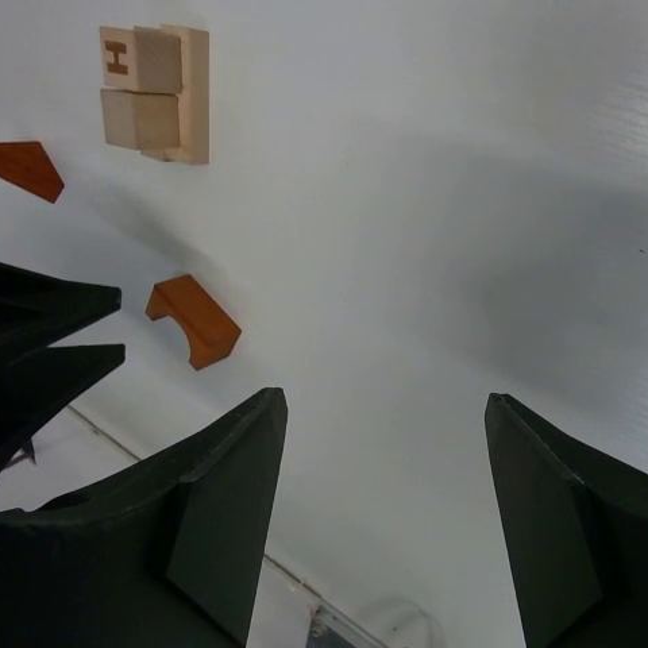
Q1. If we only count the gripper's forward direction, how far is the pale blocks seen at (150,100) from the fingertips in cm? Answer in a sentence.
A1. Depth-wise, along the approach, the pale blocks seen at (150,100) lie in front of the fingers by 21.1 cm.

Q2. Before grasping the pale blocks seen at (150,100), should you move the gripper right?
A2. No

